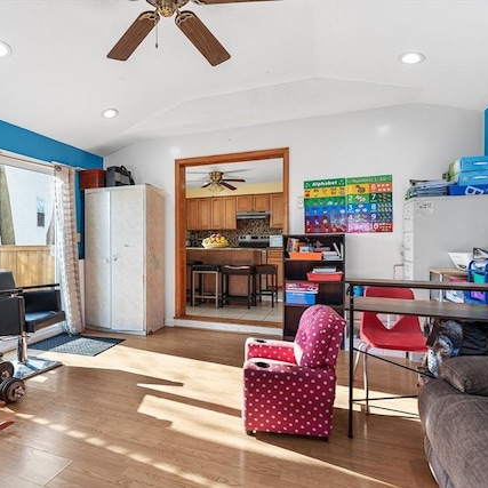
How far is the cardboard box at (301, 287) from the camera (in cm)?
378.3
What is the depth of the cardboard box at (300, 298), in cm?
378.7
